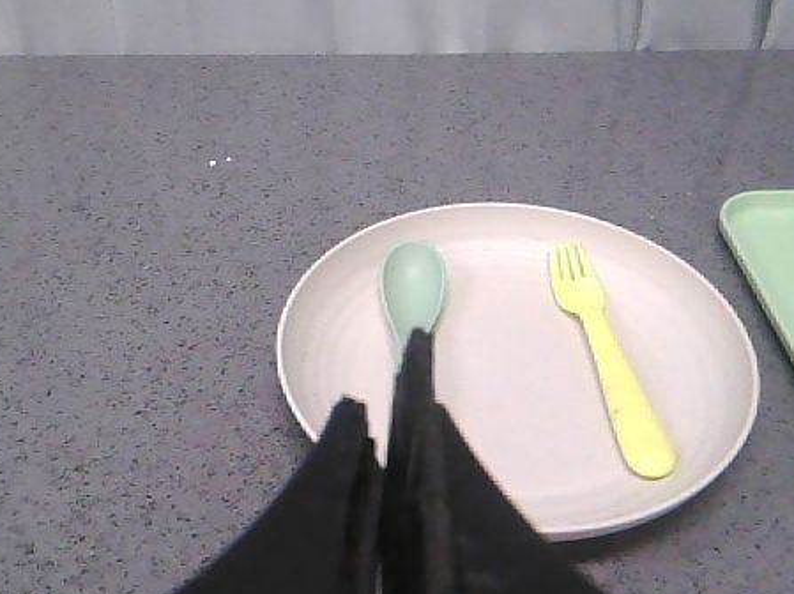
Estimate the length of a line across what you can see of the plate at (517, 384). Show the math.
True size: about 22.0 cm
Edges: (312, 268), (739, 447)
Size in pixels = sqrt((739 - 312)^2 + (447 - 268)^2) = 463 px
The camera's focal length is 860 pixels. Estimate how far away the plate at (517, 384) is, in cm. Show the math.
Depth = focal length * true size / size in pixels = 860 * 22.0 / 463 = 40.9 cm
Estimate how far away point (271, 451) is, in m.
0.397
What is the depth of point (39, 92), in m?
0.691
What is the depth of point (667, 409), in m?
0.408
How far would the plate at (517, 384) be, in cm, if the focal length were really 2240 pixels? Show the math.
Depth = focal length * true size / size in pixels = 2240 * 22.0 / 463 = 106.4 cm
